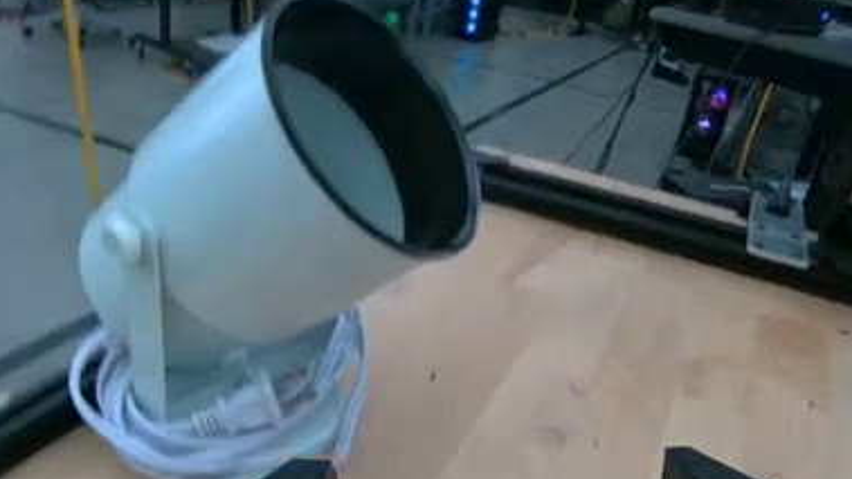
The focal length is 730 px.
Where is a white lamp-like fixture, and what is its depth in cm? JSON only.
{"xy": [295, 192], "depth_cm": 23.2}
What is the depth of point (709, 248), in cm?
62.1
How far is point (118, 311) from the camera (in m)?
0.296
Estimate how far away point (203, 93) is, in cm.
25.6
